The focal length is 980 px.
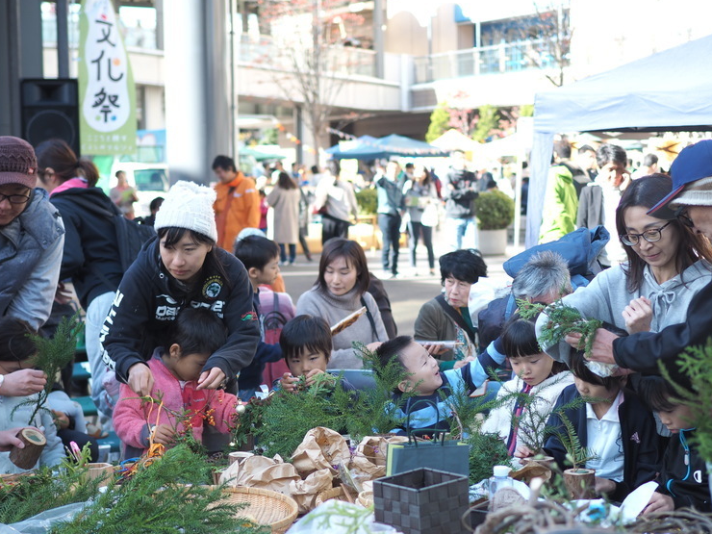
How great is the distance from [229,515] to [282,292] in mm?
3807

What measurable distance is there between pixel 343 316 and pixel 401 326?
14.6 ft

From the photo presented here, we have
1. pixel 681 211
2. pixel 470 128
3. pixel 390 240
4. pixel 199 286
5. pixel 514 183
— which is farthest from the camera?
pixel 470 128

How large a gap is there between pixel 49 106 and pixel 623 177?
4.83 meters

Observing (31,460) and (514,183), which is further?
(514,183)

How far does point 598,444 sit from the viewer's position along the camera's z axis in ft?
10.1

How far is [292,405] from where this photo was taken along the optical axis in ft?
11.0

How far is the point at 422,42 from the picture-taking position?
127 ft

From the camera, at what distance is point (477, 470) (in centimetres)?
291

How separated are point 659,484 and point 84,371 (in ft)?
14.2

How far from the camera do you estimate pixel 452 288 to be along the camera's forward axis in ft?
18.5

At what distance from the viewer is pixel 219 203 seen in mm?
9591

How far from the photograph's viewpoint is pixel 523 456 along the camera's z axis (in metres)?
3.06

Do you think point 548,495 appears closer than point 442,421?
Yes

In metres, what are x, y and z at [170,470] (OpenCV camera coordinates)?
(-0.47, 0.52, 2.50)

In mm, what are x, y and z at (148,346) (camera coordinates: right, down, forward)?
(-835, 323, 3995)

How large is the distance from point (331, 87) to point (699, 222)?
30489 mm

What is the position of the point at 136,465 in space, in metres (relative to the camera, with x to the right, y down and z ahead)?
(-0.65, 0.59, 2.92)

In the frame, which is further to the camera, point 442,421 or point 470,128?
point 470,128

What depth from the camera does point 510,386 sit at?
12.6 ft

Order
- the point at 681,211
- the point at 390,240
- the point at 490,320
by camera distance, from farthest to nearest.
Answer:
1. the point at 390,240
2. the point at 490,320
3. the point at 681,211

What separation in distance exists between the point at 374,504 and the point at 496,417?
1.48 m

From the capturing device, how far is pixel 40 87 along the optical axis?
7441 mm
